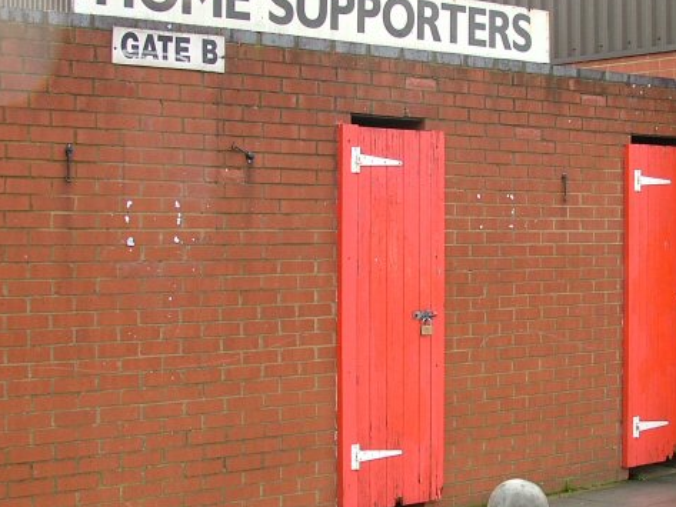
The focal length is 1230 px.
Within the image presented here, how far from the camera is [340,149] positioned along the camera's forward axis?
8.29m

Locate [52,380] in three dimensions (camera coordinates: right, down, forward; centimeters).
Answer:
(-165, 73, 704)

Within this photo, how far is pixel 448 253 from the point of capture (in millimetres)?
8986

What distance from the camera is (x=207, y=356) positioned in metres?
7.70

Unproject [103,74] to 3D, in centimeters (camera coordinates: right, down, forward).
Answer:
(-139, -106, 728)

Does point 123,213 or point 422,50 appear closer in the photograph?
point 123,213

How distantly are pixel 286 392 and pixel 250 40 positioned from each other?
230 cm

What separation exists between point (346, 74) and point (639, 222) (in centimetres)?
332

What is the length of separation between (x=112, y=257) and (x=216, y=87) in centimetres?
131

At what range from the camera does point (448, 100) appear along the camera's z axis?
9.00 meters

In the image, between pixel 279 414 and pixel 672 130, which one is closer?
pixel 279 414

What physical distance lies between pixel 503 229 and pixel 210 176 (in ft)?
8.76

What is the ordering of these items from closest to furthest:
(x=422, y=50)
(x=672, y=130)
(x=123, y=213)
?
(x=123, y=213), (x=422, y=50), (x=672, y=130)

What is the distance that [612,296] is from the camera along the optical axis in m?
10.2

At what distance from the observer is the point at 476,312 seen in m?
9.18

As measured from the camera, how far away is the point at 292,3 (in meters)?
8.49

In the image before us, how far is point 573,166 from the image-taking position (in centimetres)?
988

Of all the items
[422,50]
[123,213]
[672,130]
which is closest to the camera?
[123,213]

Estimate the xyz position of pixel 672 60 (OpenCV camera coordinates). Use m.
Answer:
(3.00, -1.73, 11.07)

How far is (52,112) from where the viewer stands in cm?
707

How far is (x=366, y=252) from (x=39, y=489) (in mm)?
2751

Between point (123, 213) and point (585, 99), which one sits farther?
point (585, 99)

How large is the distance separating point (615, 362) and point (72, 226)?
5.02m
